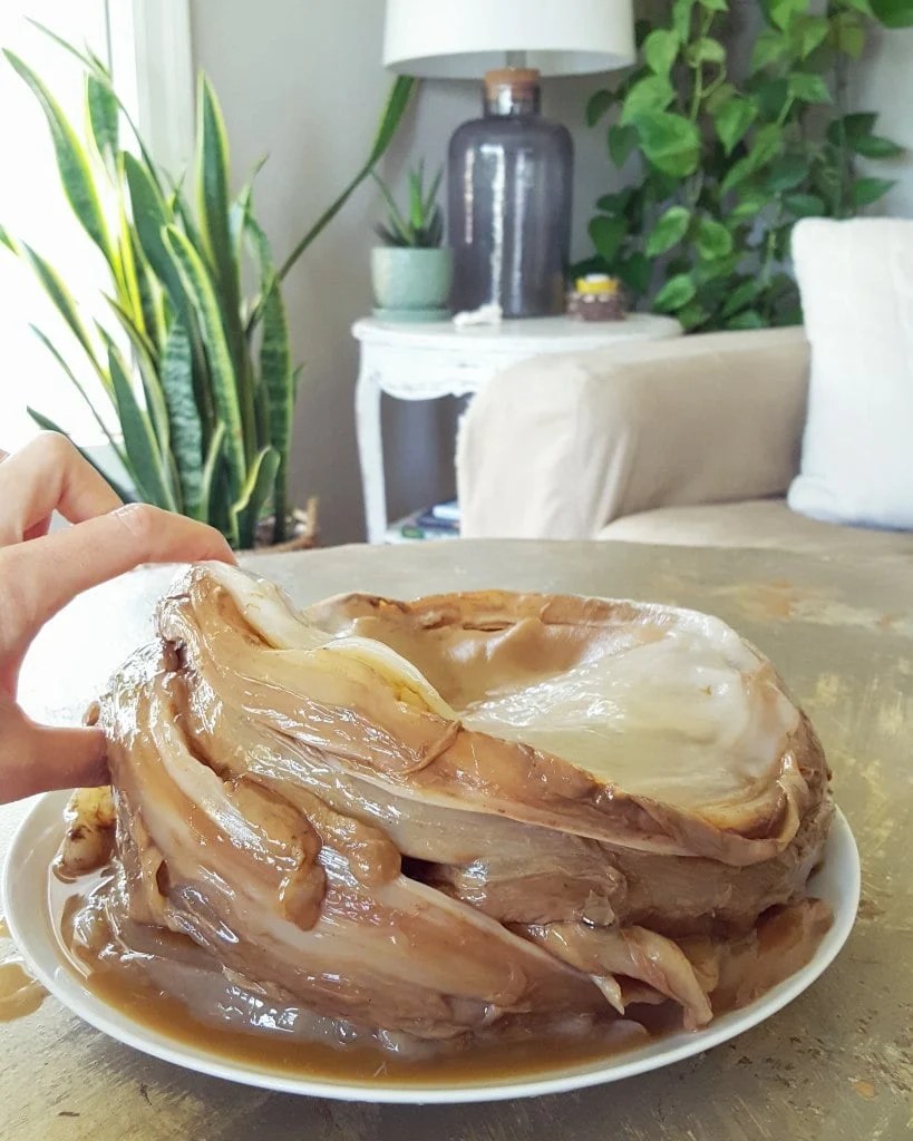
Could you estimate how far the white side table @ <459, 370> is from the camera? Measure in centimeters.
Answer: Roughly 237 centimeters
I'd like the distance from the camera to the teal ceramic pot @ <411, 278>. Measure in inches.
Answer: Roughly 99 inches
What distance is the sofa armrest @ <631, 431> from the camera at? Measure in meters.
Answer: Roughly 2.05 meters
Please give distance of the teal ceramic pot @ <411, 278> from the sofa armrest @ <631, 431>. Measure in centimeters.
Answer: Roughly 60 centimeters
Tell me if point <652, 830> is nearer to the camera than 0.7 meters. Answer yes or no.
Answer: No
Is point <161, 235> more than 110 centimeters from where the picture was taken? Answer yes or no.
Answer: Yes
